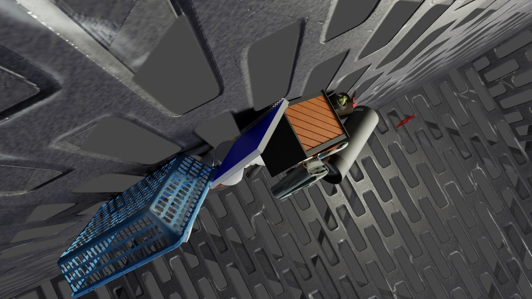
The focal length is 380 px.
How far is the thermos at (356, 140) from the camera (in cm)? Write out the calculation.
Edge pixels: (370, 107), (325, 181)
True size parallel to the image plane ~ 24.2 cm
Apparent size = sqrt((370 - 325)**2 + (181 - 107)**2) = 87 px
Distance = focal length * true size / apparent size = 380 * 24.2 / 87 = 105.7 cm
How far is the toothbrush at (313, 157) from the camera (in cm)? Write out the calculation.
Edge pixels: (286, 171), (348, 143)
True size parallel to the image plane ~ 17.5 cm
Apparent size = sqrt((348 - 286)**2 + (171 - 143)**2) = 68 px
Distance = focal length * true size / apparent size = 380 * 17.5 / 68 = 97.8 cm
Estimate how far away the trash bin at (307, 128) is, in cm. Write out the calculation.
Edge pixels: (256, 162), (340, 119)
True size parallel to the image plane ~ 23.6 cm
Apparent size = sqrt((340 - 256)**2 + (162 - 119)**2) = 94 px
Distance = focal length * true size / apparent size = 380 * 23.6 / 94 = 95.4 cm
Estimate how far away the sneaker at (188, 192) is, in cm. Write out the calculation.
Edge pixels: (200, 161), (170, 233)
True size parallel to the image plane ~ 20.3 cm
Apparent size = sqrt((200 - 170)**2 + (233 - 161)**2) = 78 px
Distance = focal length * true size / apparent size = 380 * 20.3 / 78 = 98.9 cm
